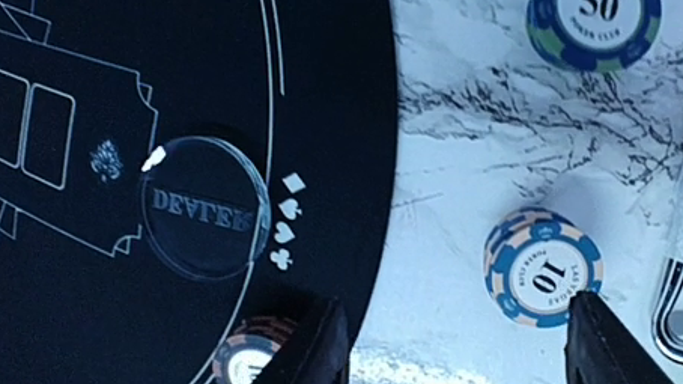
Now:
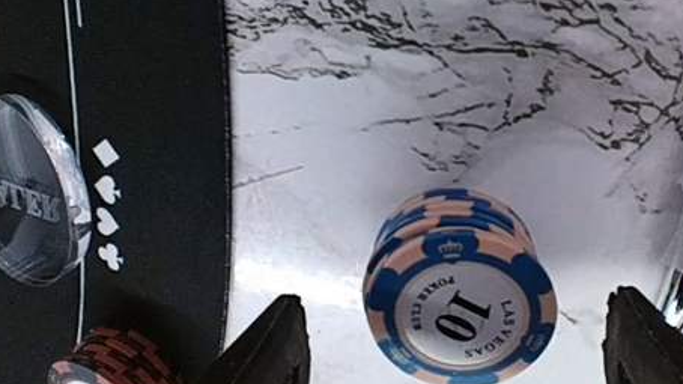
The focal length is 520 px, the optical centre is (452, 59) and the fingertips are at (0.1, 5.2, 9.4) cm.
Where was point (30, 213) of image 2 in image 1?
[219, 224]
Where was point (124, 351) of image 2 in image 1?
[285, 329]
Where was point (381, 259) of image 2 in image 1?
[502, 242]
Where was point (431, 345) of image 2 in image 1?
[528, 296]
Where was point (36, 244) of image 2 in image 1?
[217, 249]
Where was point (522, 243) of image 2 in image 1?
[583, 232]
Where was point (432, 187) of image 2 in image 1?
[524, 206]
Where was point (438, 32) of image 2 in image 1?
[532, 113]
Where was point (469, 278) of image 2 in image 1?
[554, 251]
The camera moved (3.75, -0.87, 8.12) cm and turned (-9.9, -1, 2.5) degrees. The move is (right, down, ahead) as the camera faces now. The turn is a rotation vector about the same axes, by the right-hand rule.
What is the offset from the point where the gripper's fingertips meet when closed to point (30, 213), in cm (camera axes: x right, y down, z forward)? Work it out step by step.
Match in image 1: (219, 224)
Lens distortion: too large to triangulate
Depth ≈ 11.5 cm
Right of the camera ≈ -12.6 cm
Down from the camera ≈ 4.6 cm
From the fingertips = (right, down, depth) - fingertips = (-12.6, 4.6, 11.5) - (0.1, 5.2, 9.4) = (-12.7, -0.6, 2.1) cm
Between the fingers? no
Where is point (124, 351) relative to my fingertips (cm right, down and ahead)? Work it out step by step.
Match in image 1: (285, 329)
Lens distortion: too large to triangulate
Depth ≈ 11.4 cm
Right of the camera ≈ -9.6 cm
Down from the camera ≈ 8.5 cm
From the fingertips = (right, down, depth) - fingertips = (-9.6, 8.5, 11.4) - (0.1, 5.2, 9.4) = (-9.7, 3.3, 2.0) cm
Between the fingers? no
